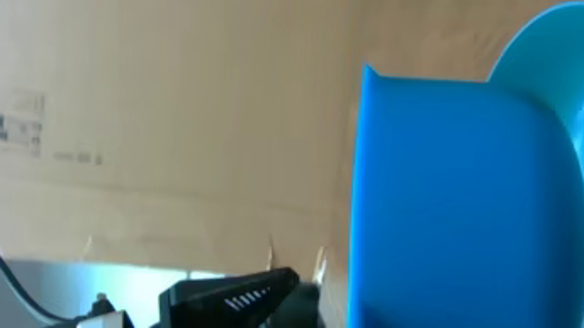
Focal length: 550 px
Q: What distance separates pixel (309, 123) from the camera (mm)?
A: 1057 millimeters.
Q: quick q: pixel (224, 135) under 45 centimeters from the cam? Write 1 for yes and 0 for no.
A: 0
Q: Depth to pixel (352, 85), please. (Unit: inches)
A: About 41.5 inches from the camera.
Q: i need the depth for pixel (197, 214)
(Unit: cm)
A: 105.0 centimeters, roughly.
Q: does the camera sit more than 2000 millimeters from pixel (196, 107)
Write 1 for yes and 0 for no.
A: 0
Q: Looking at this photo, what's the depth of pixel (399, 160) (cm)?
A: Pixel (399, 160) sits about 10.8 centimeters away.
